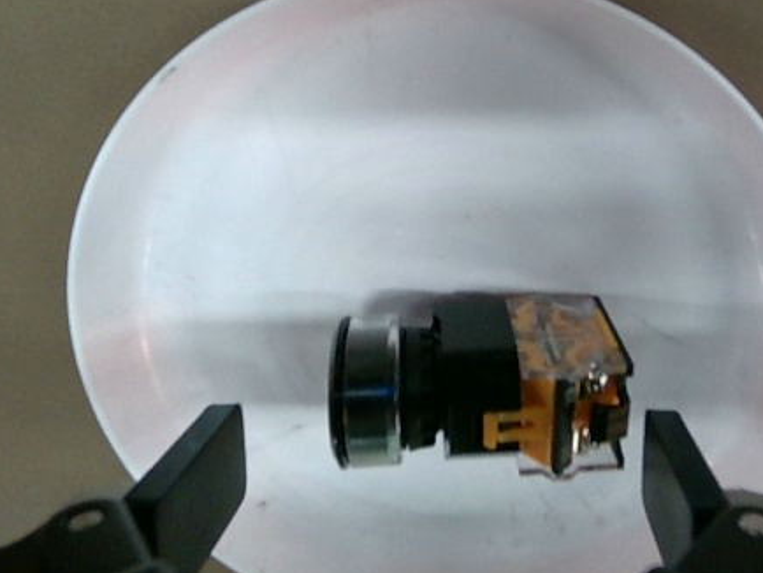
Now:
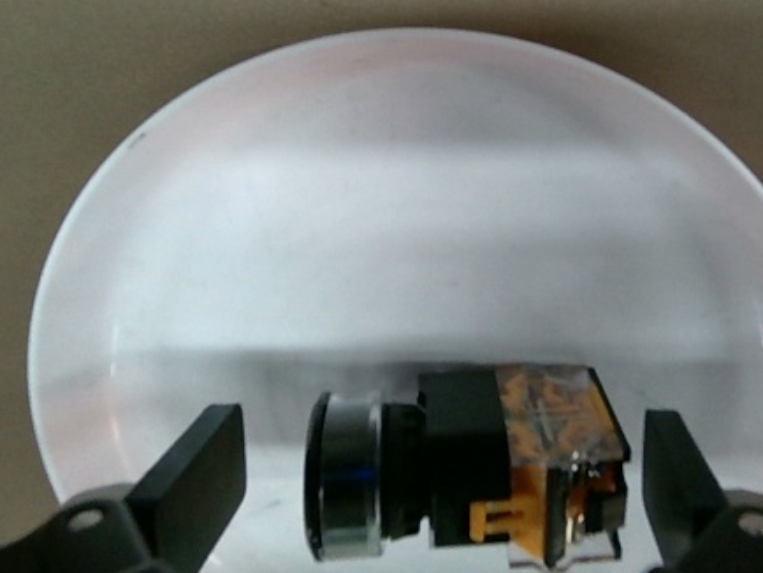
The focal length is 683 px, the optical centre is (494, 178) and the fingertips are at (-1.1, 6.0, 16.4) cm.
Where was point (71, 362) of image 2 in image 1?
[106, 291]
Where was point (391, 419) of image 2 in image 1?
[408, 340]
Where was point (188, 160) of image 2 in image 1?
[213, 98]
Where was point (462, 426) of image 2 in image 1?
[475, 345]
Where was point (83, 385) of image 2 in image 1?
[118, 313]
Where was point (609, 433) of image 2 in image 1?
[613, 351]
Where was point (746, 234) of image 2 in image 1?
[746, 167]
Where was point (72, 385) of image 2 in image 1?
[109, 315]
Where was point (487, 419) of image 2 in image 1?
[499, 339]
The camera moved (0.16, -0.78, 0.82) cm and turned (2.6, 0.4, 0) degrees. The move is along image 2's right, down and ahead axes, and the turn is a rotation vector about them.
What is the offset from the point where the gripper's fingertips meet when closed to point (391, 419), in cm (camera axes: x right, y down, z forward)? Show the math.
In image 1: (408, 340)
Lens distortion: small
With the camera's turn undone = (408, 340) rotated by (-2.6, -0.4, 0) degrees = (402, 373)
Disparity in y = 373 - 419 = -46 px
Pixels from centre = 373 - 178 = 195 px
Depth = (focal length * move down - pixels from centre * move ahead) / disparity = (683 * (-0.78) - 195 * 0.82) / (-46) = (-532.74 - 159.9) / (-46) = -692.64 / (-46) = 15.1 cm
Right of the camera = (x - centre x) * depth / focal length = (391 - 494) * 15.1 / 683 = -2.3 cm
Down from the camera = (y - centre y) * depth / focal length = (419 - 178) * 15.1 / 683 = 5.3 cm
From the fingertips = (right, down, depth) - fingertips = (-2.3, 5.3, 15.1) - (-1.1, 6.0, 16.4) = (-1.2, -0.7, -1.3) cm
If I closed now, would that point be between the fingertips? yes
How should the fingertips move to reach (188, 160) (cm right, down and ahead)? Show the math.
In image 1: (213, 98)
Lens distortion: small
With the camera's turn undone = (213, 98) rotated by (-2.6, -0.4, 0) degrees = (209, 129)
Disparity in y = 129 - 160 = -31 px
Pixels from centre = 129 - 178 = -49 px
Depth = (focal length * move down - pixels from centre * move ahead) / disparity = (683 * (-0.78) - (-49) * 0.82) / (-31) = (-532.74 - (-40.18)) / (-31) = -492.56 / (-31) = 15.9 cm
Right of the camera = (x - centre x) * depth / focal length = (188 - 494) * 15.9 / 683 = -7.1 cm
Down from the camera = (y - centre y) * depth / focal length = (160 - 178) * 15.9 / 683 = -0.4 cm
From the fingertips = (right, down, depth) - fingertips = (-7.1, -0.4, 15.9) - (-1.1, 6.0, 16.4) = (-6.0, -6.4, -0.5) cm
If I closed now, would that point be between the fingertips? no
